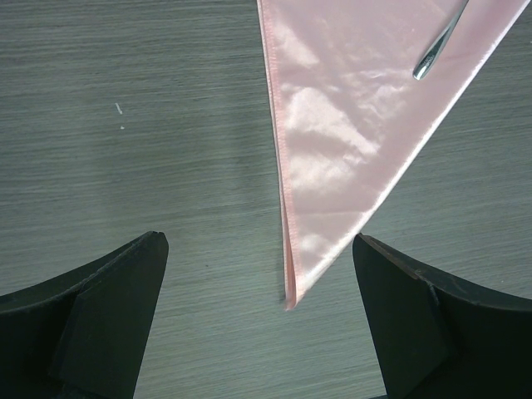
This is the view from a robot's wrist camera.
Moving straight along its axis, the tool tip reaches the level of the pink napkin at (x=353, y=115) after 7.7 inches.
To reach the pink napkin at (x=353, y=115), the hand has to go right.
